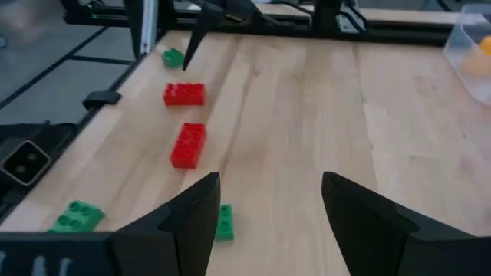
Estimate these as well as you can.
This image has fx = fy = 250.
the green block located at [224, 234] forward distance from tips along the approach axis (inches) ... 4.0
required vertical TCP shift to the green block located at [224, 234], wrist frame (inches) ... down 4.6
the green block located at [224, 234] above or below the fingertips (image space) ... below
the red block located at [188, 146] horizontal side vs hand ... left
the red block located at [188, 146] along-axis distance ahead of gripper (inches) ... 7.9
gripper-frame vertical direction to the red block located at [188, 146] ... down
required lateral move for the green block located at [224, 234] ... left
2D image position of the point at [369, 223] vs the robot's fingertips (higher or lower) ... lower
